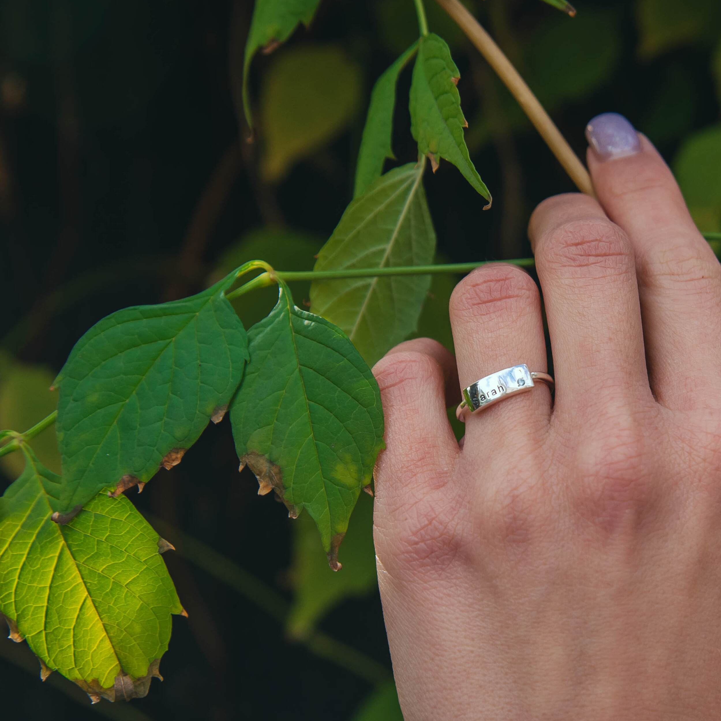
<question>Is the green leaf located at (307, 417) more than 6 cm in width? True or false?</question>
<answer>false</answer>
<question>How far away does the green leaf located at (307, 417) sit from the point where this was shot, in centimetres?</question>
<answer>19.9</answer>
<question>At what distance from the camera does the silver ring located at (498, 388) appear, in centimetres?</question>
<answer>22.5</answer>
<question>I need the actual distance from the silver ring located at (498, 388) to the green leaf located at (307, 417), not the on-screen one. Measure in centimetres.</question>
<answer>4.5</answer>
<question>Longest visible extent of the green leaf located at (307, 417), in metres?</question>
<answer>0.053</answer>
